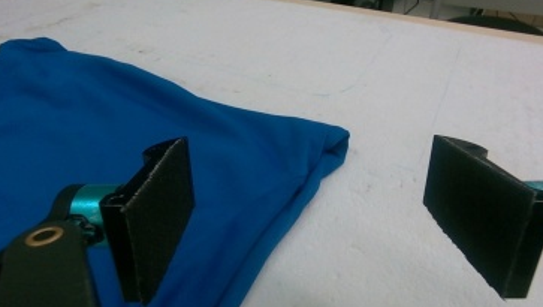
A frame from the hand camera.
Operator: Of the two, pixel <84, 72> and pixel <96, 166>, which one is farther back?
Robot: pixel <84, 72>
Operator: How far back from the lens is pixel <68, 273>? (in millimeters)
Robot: 53
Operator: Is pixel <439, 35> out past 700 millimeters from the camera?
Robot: Nope.
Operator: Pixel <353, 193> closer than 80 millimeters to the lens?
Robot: Nope.
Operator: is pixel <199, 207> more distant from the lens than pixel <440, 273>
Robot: Yep.
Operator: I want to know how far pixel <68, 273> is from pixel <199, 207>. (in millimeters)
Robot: 136
